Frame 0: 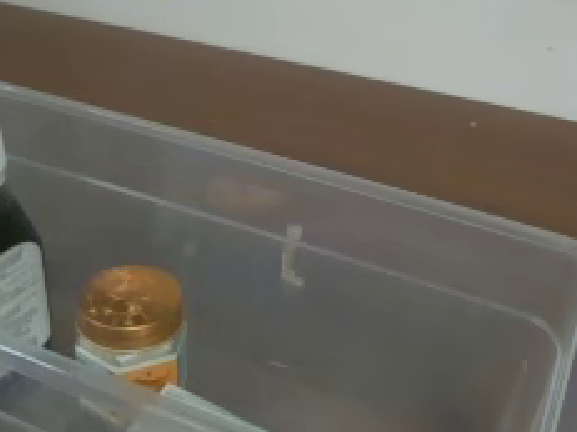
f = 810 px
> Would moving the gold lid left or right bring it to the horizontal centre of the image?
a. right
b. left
a
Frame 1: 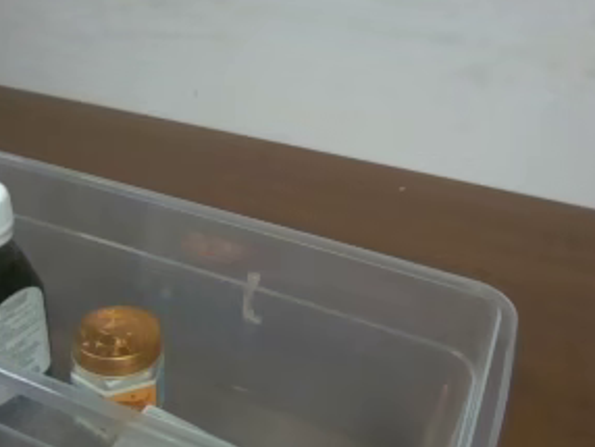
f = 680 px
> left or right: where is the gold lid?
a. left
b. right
a
